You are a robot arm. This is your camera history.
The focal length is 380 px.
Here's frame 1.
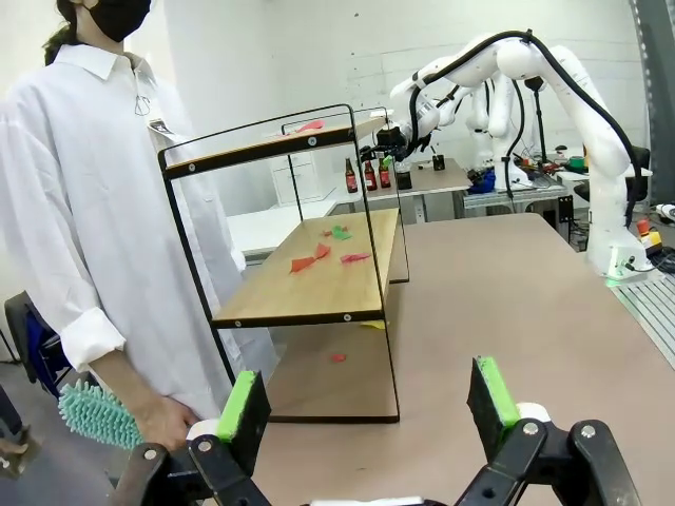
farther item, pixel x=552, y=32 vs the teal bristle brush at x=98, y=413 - pixel x=552, y=32
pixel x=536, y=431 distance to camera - 9 cm
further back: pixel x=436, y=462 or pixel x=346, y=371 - pixel x=346, y=371
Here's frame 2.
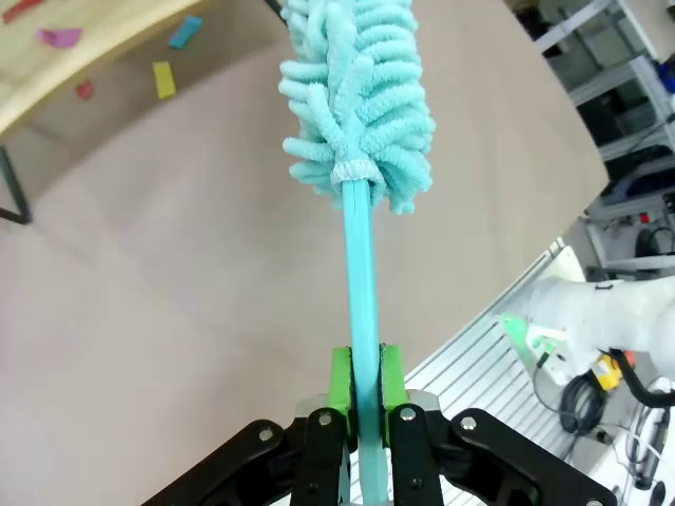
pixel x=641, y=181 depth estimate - 173 cm
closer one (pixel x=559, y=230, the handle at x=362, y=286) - the handle at x=362, y=286
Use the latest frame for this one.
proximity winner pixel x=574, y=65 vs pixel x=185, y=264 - pixel x=185, y=264
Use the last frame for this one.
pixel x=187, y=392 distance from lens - 37 cm
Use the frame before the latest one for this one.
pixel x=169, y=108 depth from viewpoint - 63 cm
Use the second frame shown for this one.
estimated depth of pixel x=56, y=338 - 34 cm
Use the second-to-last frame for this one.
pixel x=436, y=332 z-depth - 61 cm
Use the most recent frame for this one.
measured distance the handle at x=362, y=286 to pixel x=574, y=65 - 270 cm
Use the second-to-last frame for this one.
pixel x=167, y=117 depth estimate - 61 cm
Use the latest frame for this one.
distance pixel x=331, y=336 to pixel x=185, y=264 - 18 cm
